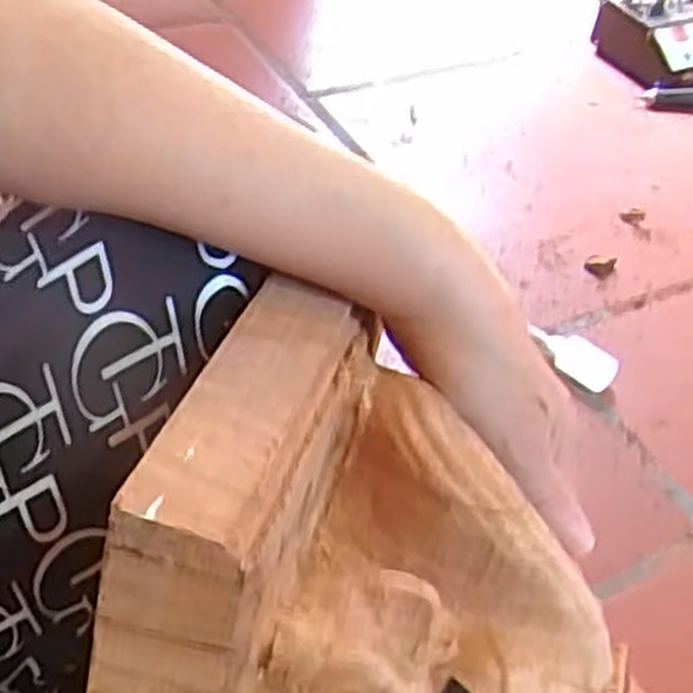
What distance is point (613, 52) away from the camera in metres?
1.387

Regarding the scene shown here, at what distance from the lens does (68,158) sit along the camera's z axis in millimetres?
279

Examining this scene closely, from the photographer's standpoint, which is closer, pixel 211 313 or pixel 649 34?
pixel 211 313

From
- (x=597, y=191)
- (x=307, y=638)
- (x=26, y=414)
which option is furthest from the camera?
(x=597, y=191)

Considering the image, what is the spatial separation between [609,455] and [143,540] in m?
0.694

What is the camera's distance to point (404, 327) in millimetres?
318

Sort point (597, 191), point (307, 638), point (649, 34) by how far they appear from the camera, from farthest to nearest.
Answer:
point (649, 34) > point (597, 191) > point (307, 638)

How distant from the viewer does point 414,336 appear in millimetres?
318

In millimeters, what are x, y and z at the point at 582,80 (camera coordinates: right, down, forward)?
(338, -381, 1361)

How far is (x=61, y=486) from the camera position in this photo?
300 mm

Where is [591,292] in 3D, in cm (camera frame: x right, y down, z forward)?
(26.5, -5.8, 101.3)

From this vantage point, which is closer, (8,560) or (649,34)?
(8,560)

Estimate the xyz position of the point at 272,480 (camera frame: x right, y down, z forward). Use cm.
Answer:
(-1.9, 3.4, 23.3)

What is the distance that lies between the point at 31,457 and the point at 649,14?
128.3 centimetres

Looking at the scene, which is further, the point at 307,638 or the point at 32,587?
the point at 32,587

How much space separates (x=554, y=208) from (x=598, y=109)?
27.5cm

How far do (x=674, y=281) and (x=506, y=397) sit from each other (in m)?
0.804

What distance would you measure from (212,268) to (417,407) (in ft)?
0.274

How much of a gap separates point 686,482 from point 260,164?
666 mm

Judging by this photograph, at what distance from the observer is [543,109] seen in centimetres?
129.3

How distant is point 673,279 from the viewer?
3.465 feet

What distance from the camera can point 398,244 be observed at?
0.297m

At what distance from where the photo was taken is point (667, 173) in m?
1.193
